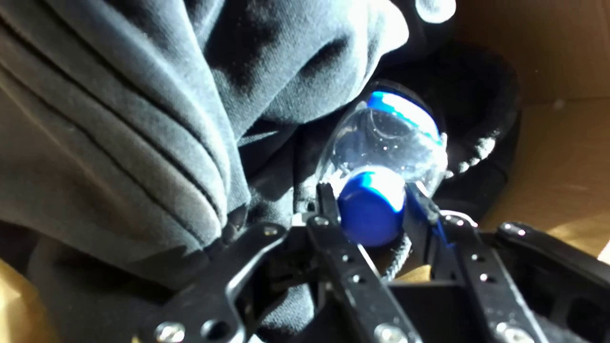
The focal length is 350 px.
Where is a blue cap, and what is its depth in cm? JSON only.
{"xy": [371, 196], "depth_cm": 15.1}
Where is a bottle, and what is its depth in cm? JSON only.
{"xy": [384, 151], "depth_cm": 18.9}
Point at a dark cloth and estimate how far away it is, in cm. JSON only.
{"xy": [155, 86], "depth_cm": 11.4}
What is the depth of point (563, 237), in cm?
20.5
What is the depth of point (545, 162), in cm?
25.7
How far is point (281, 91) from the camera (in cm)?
17.3
